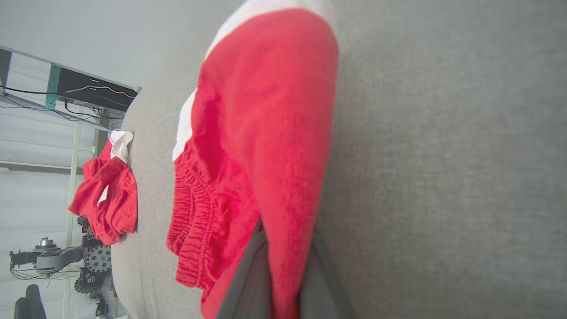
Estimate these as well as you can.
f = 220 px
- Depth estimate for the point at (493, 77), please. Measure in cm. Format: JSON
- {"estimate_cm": 9.3}
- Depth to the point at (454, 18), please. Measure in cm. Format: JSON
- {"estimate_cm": 10.6}
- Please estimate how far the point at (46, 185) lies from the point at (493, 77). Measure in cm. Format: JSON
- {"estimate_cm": 265.4}
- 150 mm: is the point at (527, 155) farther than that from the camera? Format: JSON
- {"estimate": false}
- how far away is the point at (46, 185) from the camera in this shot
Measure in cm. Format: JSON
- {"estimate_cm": 173.7}
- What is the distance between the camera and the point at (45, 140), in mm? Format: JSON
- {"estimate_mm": 1778}
